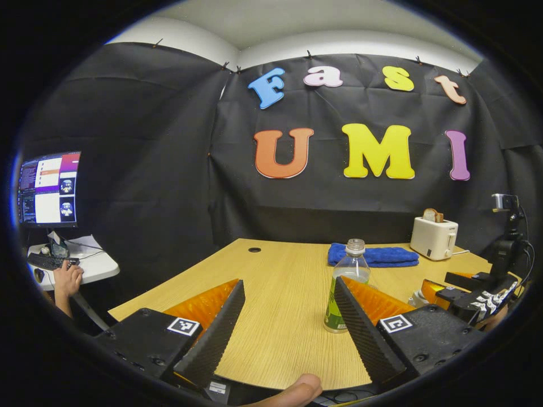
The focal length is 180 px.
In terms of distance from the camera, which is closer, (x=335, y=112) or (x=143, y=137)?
(x=143, y=137)

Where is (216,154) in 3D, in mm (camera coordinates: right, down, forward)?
(-297, -295, 904)

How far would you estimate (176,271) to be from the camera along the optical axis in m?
0.720

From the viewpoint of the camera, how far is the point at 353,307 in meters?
0.089

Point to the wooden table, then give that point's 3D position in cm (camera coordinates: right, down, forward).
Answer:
(276,316), at (0.5, 25.3, 29.2)

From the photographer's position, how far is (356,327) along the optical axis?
0.076 m

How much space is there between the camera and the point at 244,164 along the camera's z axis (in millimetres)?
862

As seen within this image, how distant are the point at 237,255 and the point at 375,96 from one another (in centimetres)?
104.8

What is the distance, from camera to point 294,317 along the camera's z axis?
0.288 metres

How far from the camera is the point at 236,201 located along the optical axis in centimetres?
87.5

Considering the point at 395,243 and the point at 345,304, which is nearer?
the point at 345,304

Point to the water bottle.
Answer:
(335, 311)

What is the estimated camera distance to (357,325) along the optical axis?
0.249 ft

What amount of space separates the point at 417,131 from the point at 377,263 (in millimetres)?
717

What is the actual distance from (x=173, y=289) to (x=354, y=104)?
1065 millimetres

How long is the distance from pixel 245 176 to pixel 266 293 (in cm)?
62.3

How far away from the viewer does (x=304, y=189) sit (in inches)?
30.03

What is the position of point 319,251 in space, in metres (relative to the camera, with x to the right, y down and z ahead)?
(0.187, 0.213, 0.666)

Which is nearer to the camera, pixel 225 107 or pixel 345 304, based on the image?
pixel 345 304
